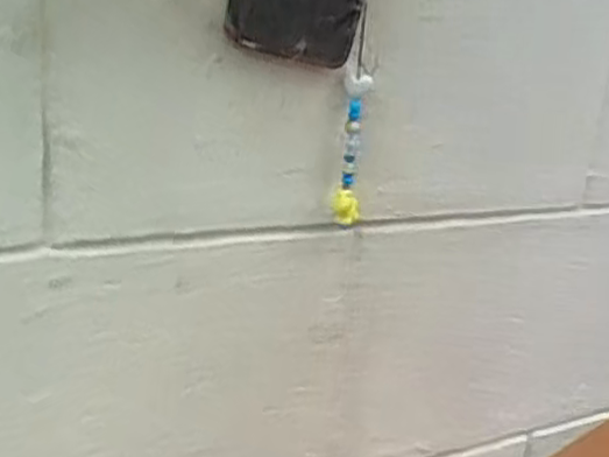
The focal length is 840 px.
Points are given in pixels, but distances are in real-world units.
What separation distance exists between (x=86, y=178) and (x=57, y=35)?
0.077 meters

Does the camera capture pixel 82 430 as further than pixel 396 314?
No

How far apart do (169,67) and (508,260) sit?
30.0cm

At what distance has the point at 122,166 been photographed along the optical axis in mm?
467

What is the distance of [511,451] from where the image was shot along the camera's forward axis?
0.724m

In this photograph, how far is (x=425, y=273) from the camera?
595 millimetres

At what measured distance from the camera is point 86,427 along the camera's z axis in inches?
20.23

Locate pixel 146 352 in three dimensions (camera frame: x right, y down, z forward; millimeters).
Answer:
(-96, 75, 514)

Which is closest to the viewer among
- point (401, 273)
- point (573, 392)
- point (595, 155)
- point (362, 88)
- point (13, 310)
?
point (13, 310)

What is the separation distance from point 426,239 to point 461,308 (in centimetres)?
7.4

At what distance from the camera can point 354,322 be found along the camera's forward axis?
0.584 metres

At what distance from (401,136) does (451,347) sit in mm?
184

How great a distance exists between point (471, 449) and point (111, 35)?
45.1 cm

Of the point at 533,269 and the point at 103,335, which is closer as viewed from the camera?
the point at 103,335

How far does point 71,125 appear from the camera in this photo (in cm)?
44.7

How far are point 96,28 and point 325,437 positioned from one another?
1.094 feet

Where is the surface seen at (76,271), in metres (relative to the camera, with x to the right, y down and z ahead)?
(-0.126, 0.024, 0.474)

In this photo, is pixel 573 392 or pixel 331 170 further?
pixel 573 392

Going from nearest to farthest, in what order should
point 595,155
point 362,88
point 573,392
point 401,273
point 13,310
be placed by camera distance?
1. point 13,310
2. point 362,88
3. point 401,273
4. point 595,155
5. point 573,392

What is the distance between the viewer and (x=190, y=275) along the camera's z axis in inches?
20.18

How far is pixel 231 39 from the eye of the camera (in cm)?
47.1

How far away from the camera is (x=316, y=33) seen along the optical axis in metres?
0.482

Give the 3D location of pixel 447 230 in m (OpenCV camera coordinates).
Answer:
(0.102, 0.001, 0.591)
